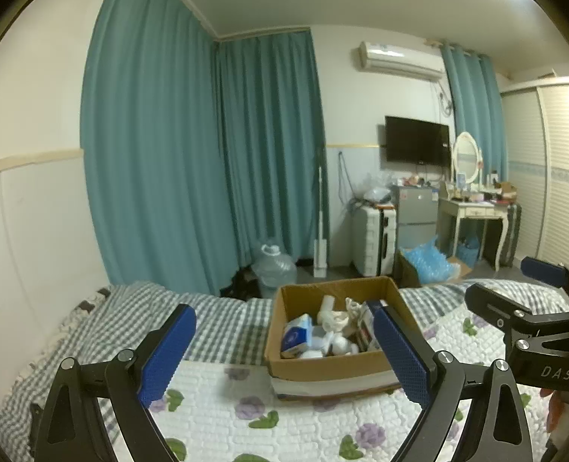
(1) Hey, which is nearer the camera, the spot at (175, 94) or the spot at (390, 231)?
Solution: The spot at (175, 94) is closest.
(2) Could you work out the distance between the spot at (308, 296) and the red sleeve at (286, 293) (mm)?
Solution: I can't answer that: there isn't a red sleeve in the photo.
(3) How far is the checked sheet at (217, 322) from me, looking through this camera (mm)?
Solution: The depth is 477 mm.
(4) distance from camera to the spot at (211, 414) (mm)?
Solution: 260 mm, roughly.
